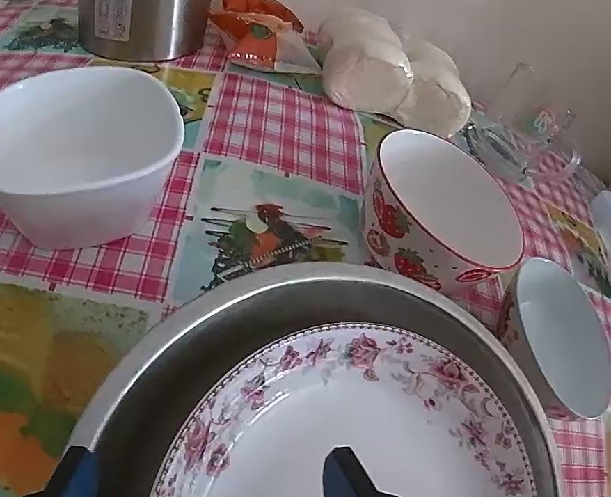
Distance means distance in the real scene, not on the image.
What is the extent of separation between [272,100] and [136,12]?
0.141m

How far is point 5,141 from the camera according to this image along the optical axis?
0.195m

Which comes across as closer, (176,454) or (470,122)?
(176,454)

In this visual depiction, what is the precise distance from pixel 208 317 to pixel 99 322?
8.2cm

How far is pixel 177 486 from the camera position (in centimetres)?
11.6

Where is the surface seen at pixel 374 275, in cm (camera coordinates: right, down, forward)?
(3.0, 1.1, 18.7)

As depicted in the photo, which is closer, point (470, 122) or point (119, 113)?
point (119, 113)

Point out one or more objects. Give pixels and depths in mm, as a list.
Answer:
- larger steel plate (139, 395): 122 mm
- pale blue bowl (564, 340): 273 mm
- orange packet (257, 30): 356 mm
- white square bowl (76, 152): 246 mm
- strawberry bowl (445, 207): 298 mm

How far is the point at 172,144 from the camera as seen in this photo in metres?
0.200

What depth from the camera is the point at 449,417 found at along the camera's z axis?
0.609 feet

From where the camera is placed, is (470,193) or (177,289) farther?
(470,193)

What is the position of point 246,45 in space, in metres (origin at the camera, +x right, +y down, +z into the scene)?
(-0.042, -0.183, 0.351)

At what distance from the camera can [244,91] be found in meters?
0.353

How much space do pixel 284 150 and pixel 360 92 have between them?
4.28 inches

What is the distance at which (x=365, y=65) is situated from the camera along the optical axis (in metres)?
0.347

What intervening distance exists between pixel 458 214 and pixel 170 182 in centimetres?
19.8

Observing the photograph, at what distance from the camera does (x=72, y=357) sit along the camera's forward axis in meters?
0.177

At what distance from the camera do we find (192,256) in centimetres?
23.5
